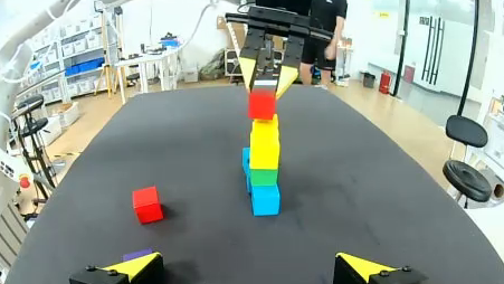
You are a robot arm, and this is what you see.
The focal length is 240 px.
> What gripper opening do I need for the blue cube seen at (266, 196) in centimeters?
Roughly 3.2 cm.
